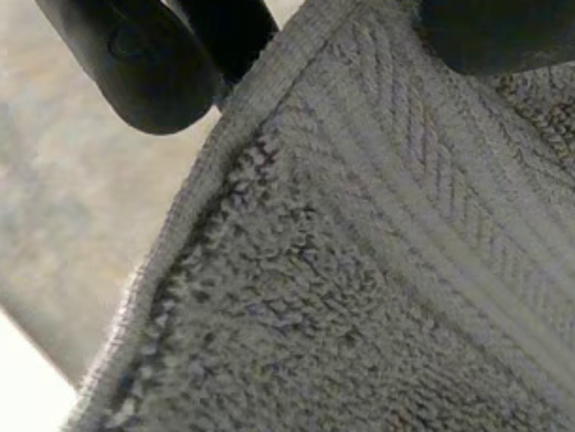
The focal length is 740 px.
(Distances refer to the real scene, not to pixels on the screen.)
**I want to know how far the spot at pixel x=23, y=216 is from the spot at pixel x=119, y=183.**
approx. 9.5 cm

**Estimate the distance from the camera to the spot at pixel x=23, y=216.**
approx. 74.5 cm

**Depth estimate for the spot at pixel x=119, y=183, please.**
approx. 74.1 cm

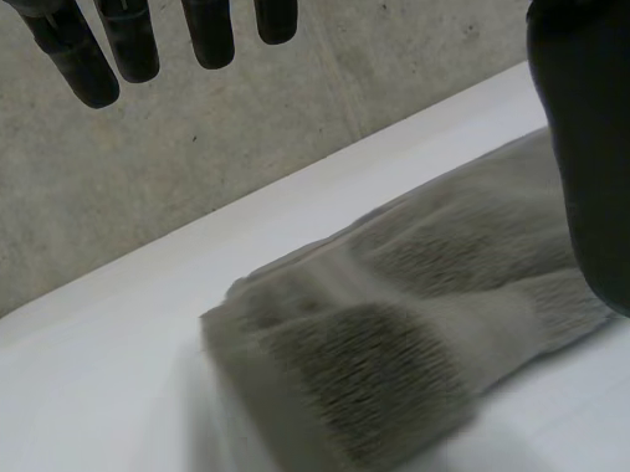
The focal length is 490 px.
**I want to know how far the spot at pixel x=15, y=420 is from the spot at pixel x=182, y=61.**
approx. 44.3 cm

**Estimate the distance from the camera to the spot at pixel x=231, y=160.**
approx. 65.2 cm

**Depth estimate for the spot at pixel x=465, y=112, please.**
approx. 62.6 cm

